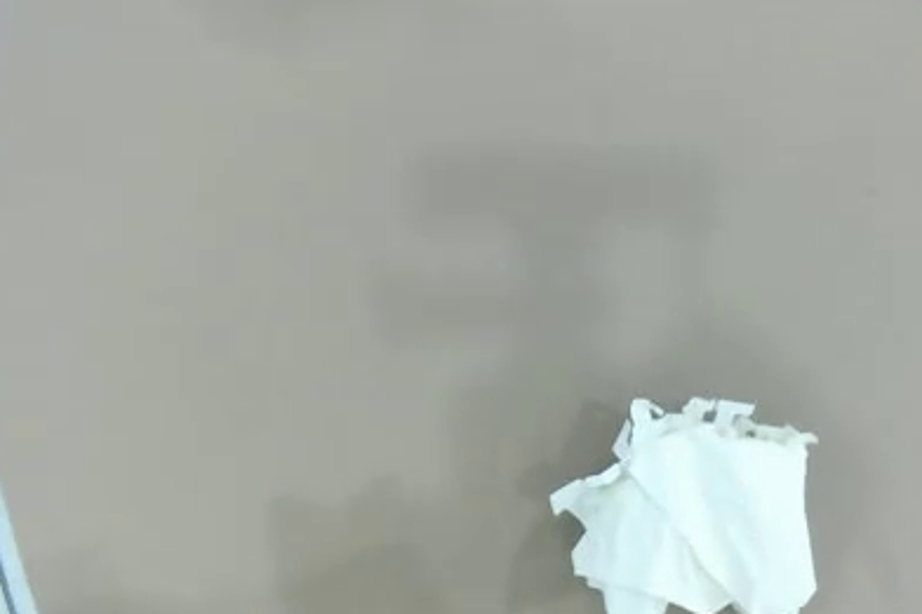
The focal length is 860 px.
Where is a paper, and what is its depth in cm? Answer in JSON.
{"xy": [697, 528], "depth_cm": 20.6}
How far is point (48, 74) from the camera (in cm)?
21.5
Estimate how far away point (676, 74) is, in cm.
21.8
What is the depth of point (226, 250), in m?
0.221
